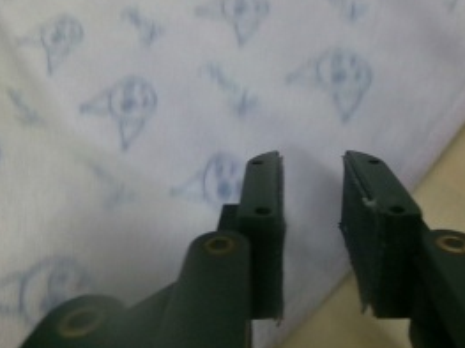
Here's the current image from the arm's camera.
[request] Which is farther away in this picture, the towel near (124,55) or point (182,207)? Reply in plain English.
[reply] Checking the towel near (124,55) against point (182,207), the farther from the camera turns out to be the towel near (124,55).
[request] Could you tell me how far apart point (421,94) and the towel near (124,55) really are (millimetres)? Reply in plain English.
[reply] Measured in 3D, the distance from point (421,94) to the towel near (124,55) is 127 mm.
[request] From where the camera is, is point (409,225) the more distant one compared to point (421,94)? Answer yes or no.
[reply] No.
